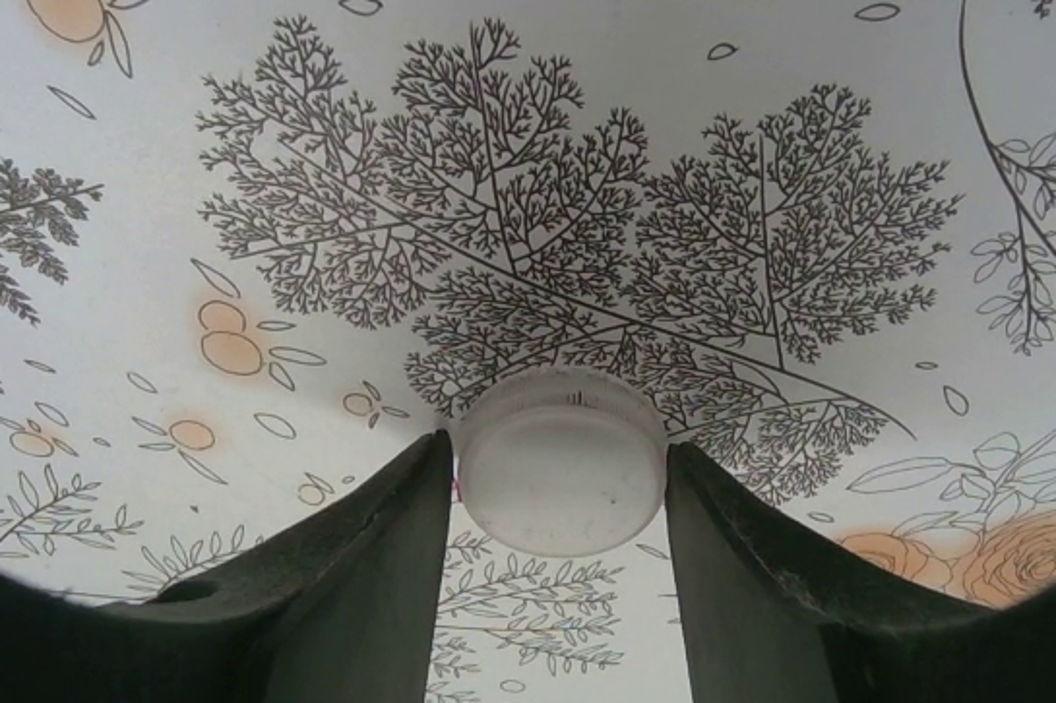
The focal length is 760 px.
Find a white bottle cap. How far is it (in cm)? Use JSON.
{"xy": [560, 461], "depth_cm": 13.5}
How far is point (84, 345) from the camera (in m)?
0.139
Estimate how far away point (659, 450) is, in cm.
14.1
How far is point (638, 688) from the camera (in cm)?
20.2
